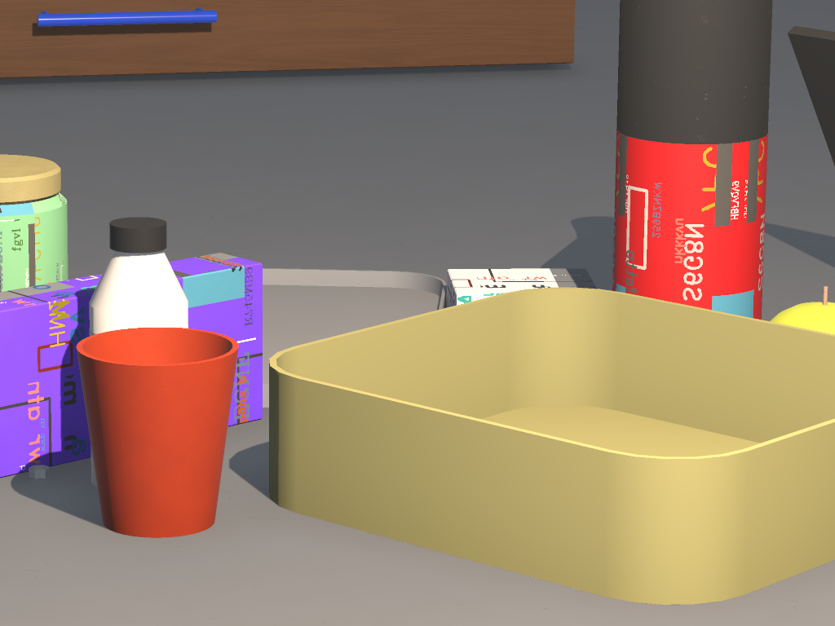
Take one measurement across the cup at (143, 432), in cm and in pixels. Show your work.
Physical size ≈ 6.9 cm
Endpoints: (89, 432), (226, 432)
Size in the image = 226 − 89 = 137 px
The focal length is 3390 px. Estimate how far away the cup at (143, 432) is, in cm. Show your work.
Depth = focal length × physical size / size in the image = 3390 × 6.9 / 137 = 170.7 cm
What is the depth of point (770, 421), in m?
1.87
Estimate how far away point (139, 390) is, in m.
1.68
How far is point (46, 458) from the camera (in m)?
1.83
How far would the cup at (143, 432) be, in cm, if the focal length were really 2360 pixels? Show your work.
Depth = focal length × physical size / size in the image = 2360 × 6.9 / 137 = 118.9 cm
